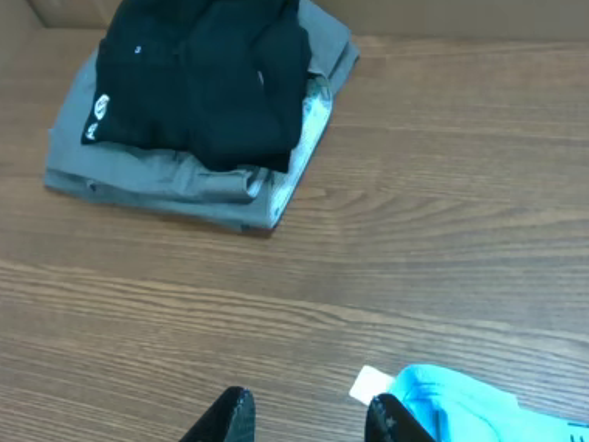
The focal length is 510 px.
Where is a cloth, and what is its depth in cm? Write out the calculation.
Position in the image: (203, 50)
Endpoints: (99, 45), (304, 82)
Size in pixels = √((304 - 99)² + (82 - 45)²) = 208 px
Physical size ≈ 20.3 cm
Distance from the camera = focal length · physical size / size in pixels = 510 · 20.3 / 208 = 49.8 cm
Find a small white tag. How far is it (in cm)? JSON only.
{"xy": [375, 382], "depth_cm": 37.6}
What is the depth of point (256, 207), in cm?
45.2
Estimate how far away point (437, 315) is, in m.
0.402
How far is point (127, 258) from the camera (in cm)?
46.7
